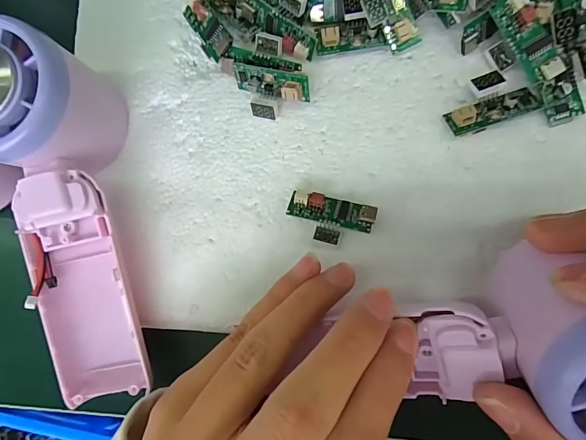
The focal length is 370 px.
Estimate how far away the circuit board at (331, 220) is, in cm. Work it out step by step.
Endpoints: (286, 209), (371, 230)
True span ≈ 4.0 cm
Span in the image = √((371 - 286)² + (230 - 209)²) = 88 px
Depth = focal length × true span / span in the image = 370 × 4.0 / 88 = 16.8 cm
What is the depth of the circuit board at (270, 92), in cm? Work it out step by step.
Endpoints: (237, 84), (309, 96)
True span ≈ 3.5 cm
Span in the image = √((309 - 237)² + (96 - 84)²) = 73 px
Depth = focal length × true span / span in the image = 370 × 3.5 / 73 = 17.7 cm
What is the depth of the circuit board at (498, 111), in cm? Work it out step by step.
Endpoints: (448, 126), (536, 96)
True span ≈ 4.1 cm
Span in the image = √((536 - 448)² + (126 - 96)²) = 93 px
Depth = focal length × true span / span in the image = 370 × 4.1 / 93 = 16.3 cm
